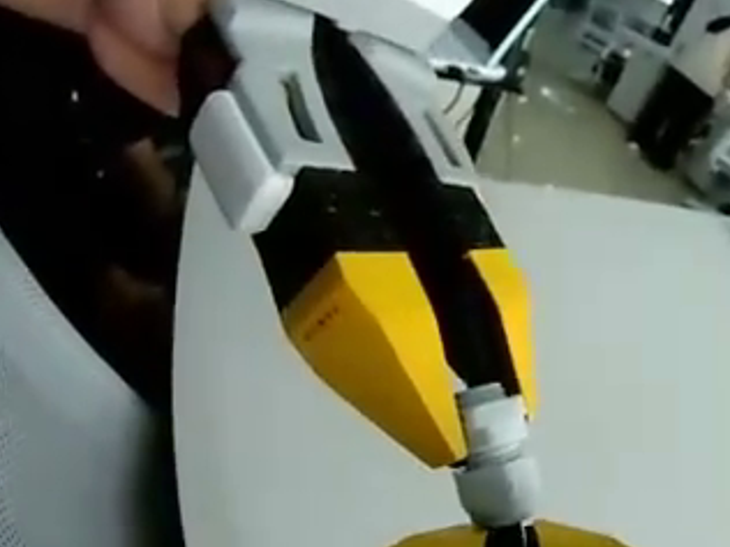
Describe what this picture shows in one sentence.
A gripper with angular panels and a pale cylindrical joint is seen over a pale table, with a hand at the top left, a mesh surface at the lower left and a room with a shiny floor behind.
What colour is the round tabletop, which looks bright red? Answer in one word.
White
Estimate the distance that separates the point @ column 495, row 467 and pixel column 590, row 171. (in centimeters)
~292.2 cm
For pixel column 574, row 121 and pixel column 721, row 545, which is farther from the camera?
Pixel column 574, row 121
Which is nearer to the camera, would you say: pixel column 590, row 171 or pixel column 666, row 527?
Pixel column 666, row 527
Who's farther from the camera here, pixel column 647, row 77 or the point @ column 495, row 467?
Pixel column 647, row 77
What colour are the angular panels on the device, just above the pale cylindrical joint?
Yellow
